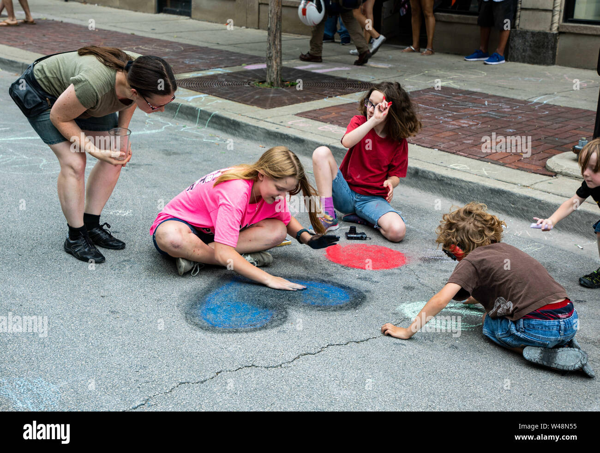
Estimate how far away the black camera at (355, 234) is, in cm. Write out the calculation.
Edges: (345, 235), (366, 235)
Actual size ≈ 15.3 cm
Apparent size = 366 - 345 = 21 px
Focal length ≈ 630 px
Depth = focal length × actual size / apparent size = 630 × 15.3 / 21 = 459.0 cm
